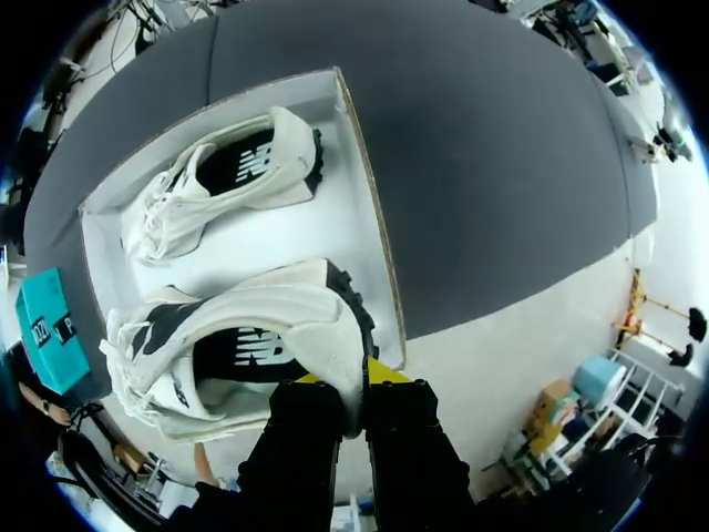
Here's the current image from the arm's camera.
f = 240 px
- Which has the larger depth value, the white shoebox at pixel (334,233) or the white sneaker at pixel (255,321)?
- The white shoebox
- Which one is more distant from the lens: the spot at (479,272) or the spot at (193,221)?
- The spot at (479,272)
- In this photo, does the spot at (211,157) lie less than 20 in from the point the shot was taken from? Answer yes or no.
- Yes
- Tell me the distance from the viewpoint to the spot at (245,111). Round it.
- 6 in
- Which of the spot at (390,241) or the spot at (512,413) is the shorter distance from the camera?
- The spot at (390,241)
- What depth does the camera see the spot at (239,191) at? Round it.
- 7 in
- What distance separates the spot at (239,191) from the white sneaker at pixel (255,321)? Round it.
- 5 in
